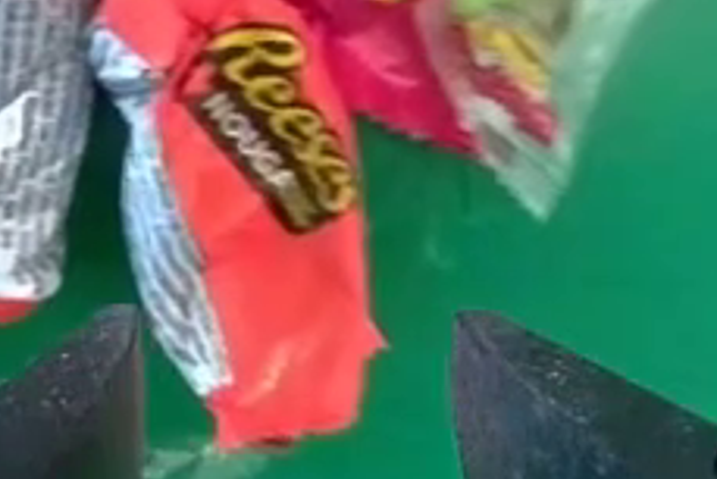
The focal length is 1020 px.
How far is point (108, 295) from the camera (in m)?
0.15
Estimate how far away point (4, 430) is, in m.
0.08
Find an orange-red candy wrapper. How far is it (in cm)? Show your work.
Position in the image: (245, 230)
Edges: (124, 189), (354, 144)
Span in the image = sqrt((354 - 124)^2 + (189 - 144)^2) = 234 px
True span ≈ 3.1 cm
Depth = focal length * true span / span in the image = 1020 * 3.1 / 234 = 13.5 cm
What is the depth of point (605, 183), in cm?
16.3
